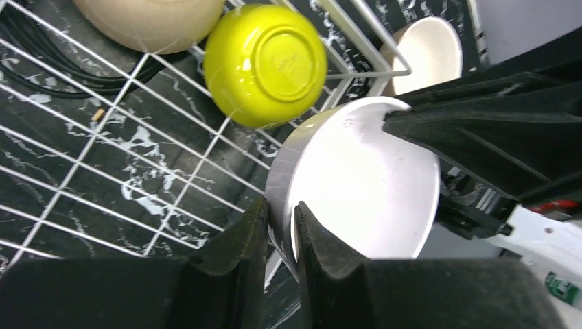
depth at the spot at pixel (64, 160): 264 millimeters
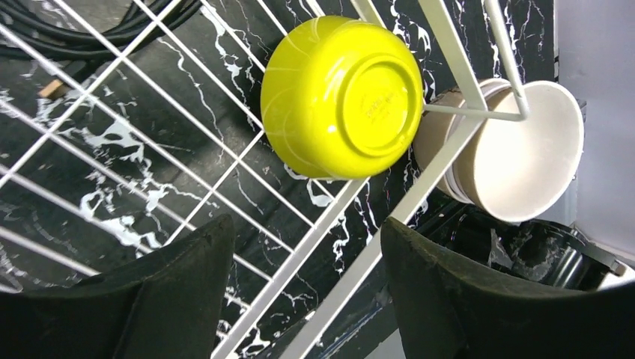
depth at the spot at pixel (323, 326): 197 millimeters
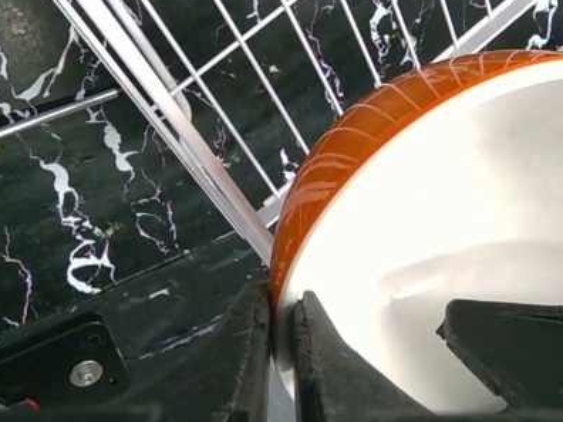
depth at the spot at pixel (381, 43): 377 millimeters
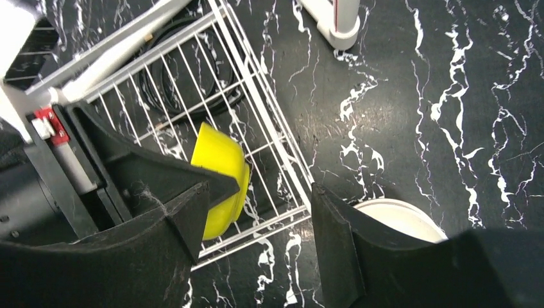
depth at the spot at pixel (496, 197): 322 millimeters
